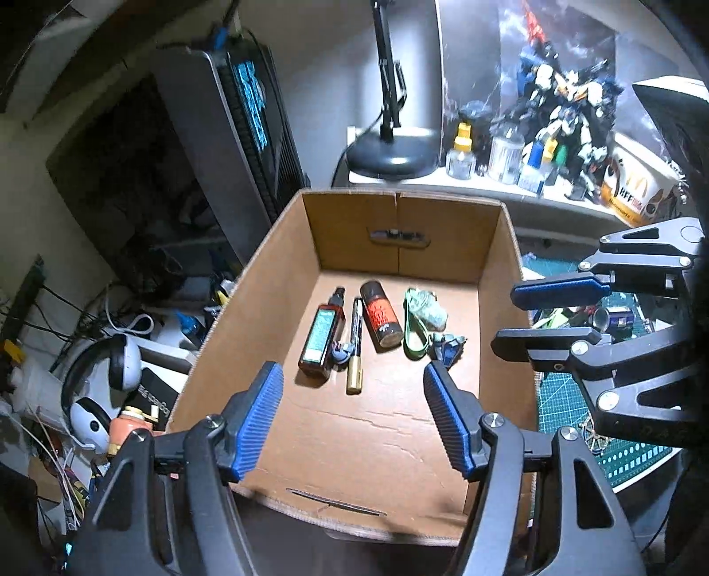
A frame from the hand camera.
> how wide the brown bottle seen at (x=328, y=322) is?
about 4.0 centimeters
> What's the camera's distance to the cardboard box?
about 26.8 centimeters
